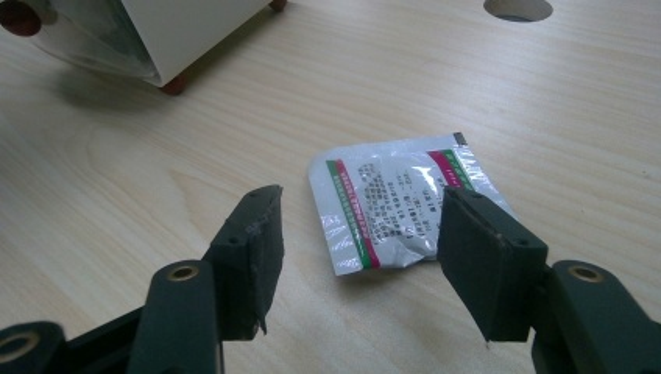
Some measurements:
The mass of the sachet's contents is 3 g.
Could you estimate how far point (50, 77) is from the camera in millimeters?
~245 millimeters.
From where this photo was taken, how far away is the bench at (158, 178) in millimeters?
~176 millimeters.
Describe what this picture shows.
A black two-fingered gripper is held over a pale wood-grain surface where a small printed sachet lies, with part of a white object on small reddish-brown feet at the top left.
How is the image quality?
Slightly grainy and soft
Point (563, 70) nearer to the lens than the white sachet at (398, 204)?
Nope.
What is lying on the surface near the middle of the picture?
A small printed sachet
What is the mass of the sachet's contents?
The sachet's contents have a mass of 3 g.
